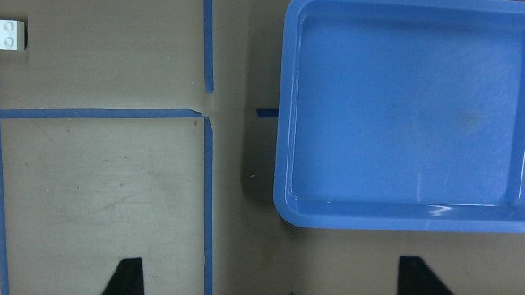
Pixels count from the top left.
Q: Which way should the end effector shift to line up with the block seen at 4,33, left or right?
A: The block seen at 4,33? left.
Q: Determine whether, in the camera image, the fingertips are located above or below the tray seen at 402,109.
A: In the camera image, the fingertips are below the tray seen at 402,109.
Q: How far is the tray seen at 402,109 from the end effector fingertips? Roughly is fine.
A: Approximately 15in.
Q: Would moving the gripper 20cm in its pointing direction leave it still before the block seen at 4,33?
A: yes
